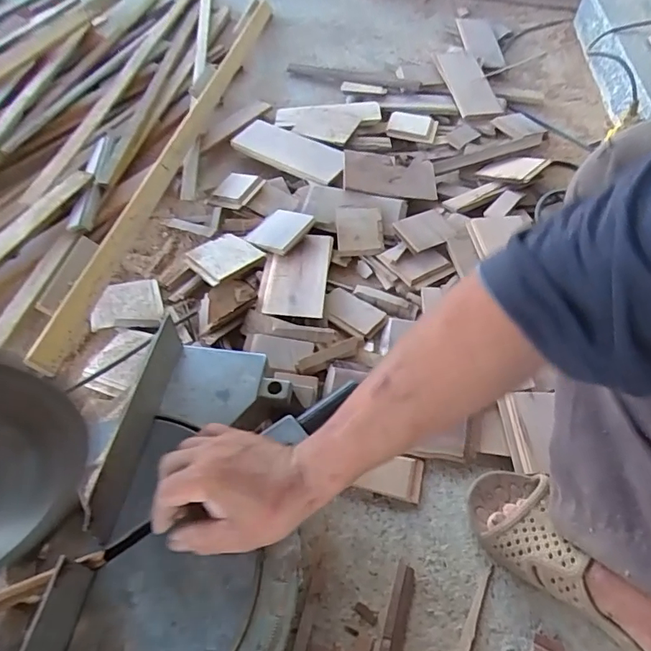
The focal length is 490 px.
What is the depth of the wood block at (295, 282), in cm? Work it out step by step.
Edge pixels: (309, 234), (297, 318)
Actual size ≈ 12.8 cm
Apparent size = √((309 − 297)² + (318 − 234)²) = 85 px
Depth = focal length × actual size / apparent size = 490 × 12.8 / 85 = 73.8 cm
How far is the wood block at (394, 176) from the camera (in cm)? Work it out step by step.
Edge pixels: (343, 170), (436, 182)
Actual size ≈ 16.9 cm
Apparent size = √((436 − 343)² + (182 − 170)²) = 94 px
Depth = focal length × actual size / apparent size = 490 × 16.9 / 94 = 88.1 cm
